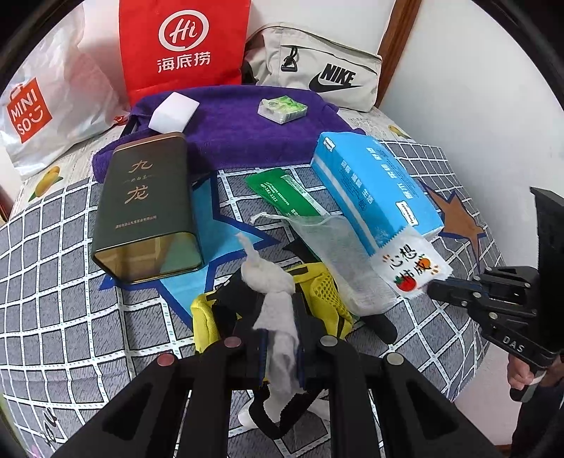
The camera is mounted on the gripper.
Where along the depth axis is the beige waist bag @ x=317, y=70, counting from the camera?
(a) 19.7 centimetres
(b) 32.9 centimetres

b

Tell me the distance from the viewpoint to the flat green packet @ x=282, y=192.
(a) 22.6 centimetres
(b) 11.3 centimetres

a

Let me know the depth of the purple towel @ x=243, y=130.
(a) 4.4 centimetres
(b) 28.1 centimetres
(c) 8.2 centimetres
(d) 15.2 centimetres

b

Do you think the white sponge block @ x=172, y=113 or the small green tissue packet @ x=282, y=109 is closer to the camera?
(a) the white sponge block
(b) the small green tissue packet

a

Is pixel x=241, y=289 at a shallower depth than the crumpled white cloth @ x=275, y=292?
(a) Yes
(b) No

b

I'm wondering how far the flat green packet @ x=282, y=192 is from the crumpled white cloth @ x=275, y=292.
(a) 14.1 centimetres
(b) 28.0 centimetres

a

